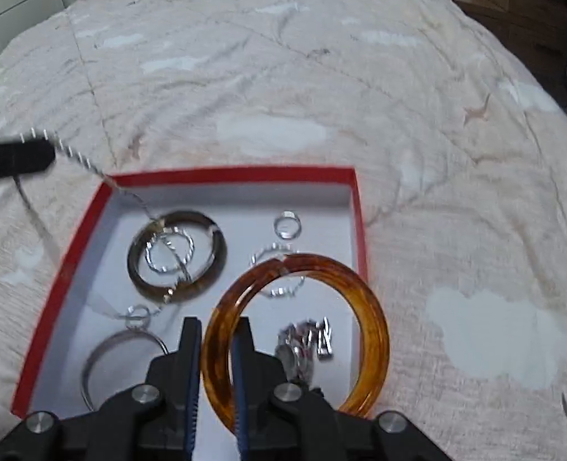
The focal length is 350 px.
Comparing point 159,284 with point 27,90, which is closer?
point 159,284

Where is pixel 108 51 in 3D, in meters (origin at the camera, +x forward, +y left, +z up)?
(0.578, 0.345, 0.380)

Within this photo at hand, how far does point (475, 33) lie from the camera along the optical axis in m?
0.460

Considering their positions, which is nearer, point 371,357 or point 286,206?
point 371,357

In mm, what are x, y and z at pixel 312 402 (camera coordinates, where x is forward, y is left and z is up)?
(76, -8, -41)

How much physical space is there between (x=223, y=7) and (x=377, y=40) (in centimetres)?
40.5

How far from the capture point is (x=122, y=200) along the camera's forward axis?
0.275 metres

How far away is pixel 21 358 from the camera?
194 mm

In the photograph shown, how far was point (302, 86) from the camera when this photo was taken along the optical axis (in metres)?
0.384

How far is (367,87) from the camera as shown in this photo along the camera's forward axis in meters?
0.377

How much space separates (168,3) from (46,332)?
3.156 feet

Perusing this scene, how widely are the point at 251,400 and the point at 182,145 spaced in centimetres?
29.4

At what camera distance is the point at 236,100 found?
14.66 inches

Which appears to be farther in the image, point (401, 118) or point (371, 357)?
point (401, 118)

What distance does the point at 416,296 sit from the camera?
8.34 inches

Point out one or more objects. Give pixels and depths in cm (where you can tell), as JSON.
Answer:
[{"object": "pink quilt", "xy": [277, 56], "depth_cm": 46.5}, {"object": "red-rimmed white box", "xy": [355, 207], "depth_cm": 23.3}, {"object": "dark bangle", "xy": [215, 260]}, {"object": "amber bangle", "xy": [375, 324]}]

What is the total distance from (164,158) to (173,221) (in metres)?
0.086

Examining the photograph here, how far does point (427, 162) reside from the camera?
0.287 meters
